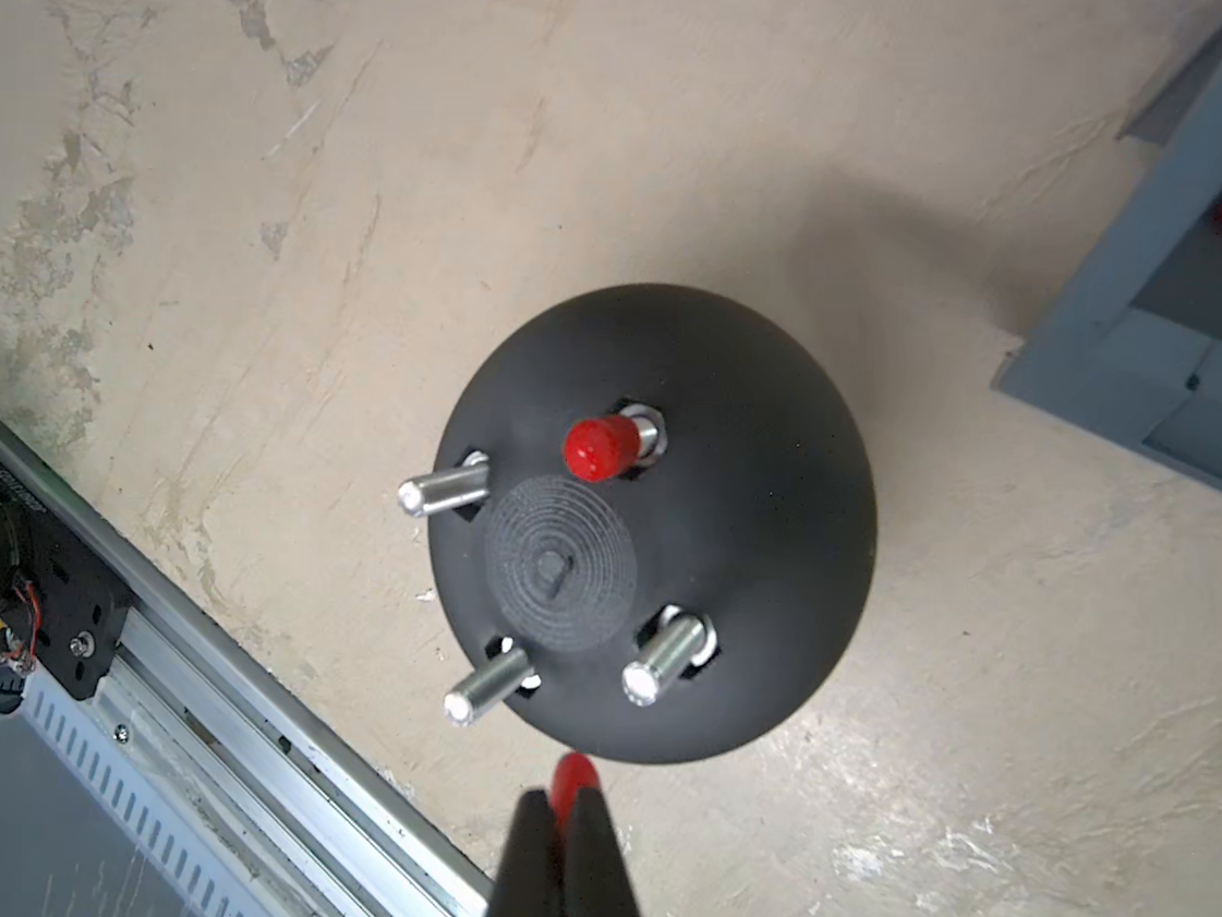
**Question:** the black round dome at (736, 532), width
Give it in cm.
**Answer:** About 8.7 cm.

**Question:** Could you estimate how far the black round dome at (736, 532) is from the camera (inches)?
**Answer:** About 5.8 in.

